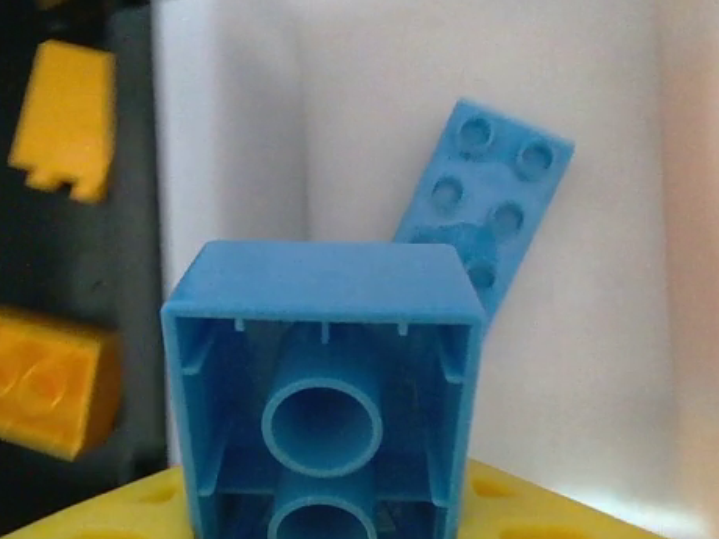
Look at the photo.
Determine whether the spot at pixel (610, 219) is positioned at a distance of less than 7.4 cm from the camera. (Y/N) N.
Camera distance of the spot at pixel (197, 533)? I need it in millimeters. 69 mm.
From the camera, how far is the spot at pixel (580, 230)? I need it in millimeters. 172 mm.
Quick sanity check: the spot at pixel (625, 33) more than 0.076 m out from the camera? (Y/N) Y.
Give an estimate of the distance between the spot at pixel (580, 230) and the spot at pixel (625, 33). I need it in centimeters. 5.5 cm.
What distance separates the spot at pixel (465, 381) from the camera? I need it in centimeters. 6.3 cm.
